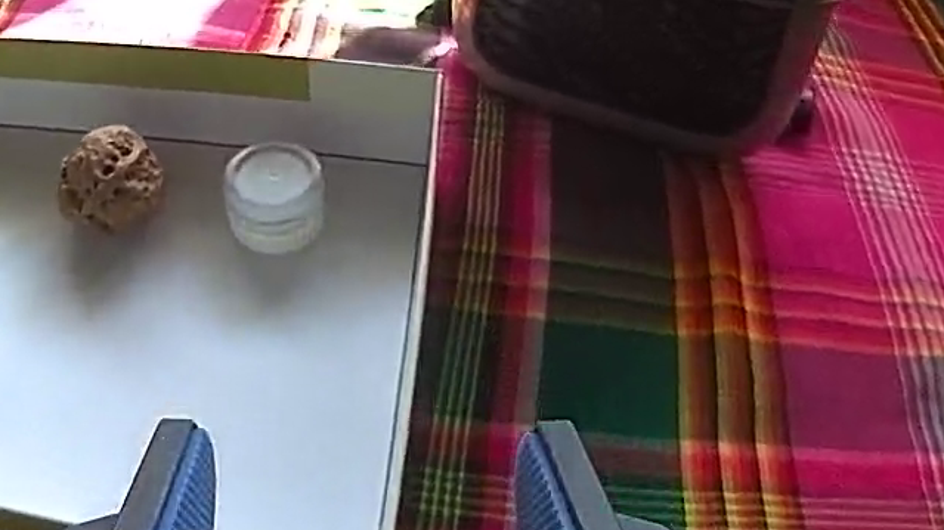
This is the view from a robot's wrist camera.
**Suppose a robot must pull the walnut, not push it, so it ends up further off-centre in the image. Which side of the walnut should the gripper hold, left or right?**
Left.

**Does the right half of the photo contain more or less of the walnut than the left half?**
Less.

